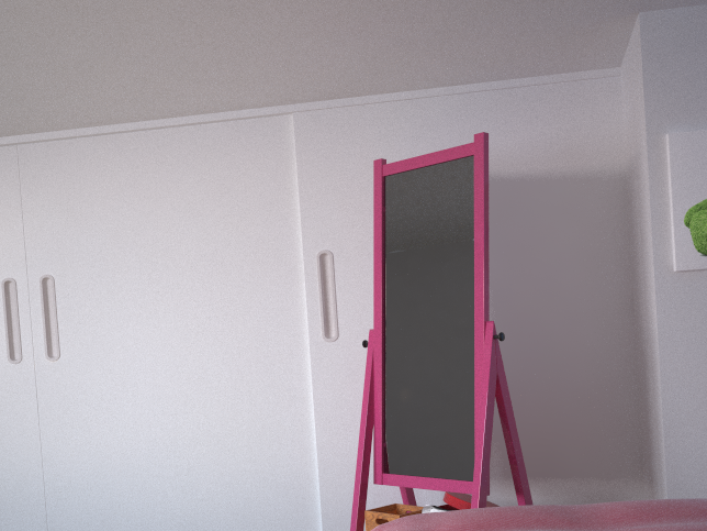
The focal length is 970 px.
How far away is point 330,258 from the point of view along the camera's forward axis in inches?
147

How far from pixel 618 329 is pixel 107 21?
81.5 inches

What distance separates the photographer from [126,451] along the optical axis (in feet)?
12.4

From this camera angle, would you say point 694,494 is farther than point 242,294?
No

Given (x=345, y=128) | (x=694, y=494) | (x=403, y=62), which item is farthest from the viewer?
(x=345, y=128)

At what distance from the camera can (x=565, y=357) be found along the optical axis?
363 cm

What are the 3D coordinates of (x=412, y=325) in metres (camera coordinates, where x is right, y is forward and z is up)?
(0.20, 3.32, -0.21)

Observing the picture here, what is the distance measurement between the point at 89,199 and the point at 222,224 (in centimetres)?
55

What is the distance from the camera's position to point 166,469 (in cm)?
376

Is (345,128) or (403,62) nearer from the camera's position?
(403,62)

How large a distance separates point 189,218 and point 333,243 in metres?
0.58

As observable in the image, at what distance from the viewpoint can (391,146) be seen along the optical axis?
3.73 metres

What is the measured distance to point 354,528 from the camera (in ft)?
10.8

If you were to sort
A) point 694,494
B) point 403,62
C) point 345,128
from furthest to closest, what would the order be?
1. point 345,128
2. point 403,62
3. point 694,494

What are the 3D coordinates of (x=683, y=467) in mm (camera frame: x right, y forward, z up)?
(1072, 3215, -660)

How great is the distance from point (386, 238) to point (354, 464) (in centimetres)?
89

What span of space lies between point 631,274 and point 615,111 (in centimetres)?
59

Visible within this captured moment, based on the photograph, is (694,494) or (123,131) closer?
(694,494)

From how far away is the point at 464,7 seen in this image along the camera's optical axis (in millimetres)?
3202

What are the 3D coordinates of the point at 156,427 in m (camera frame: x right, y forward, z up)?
(-0.78, 3.77, -0.64)

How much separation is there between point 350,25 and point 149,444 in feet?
5.75

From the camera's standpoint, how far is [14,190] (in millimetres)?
3876

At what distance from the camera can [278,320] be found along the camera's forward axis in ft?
12.3
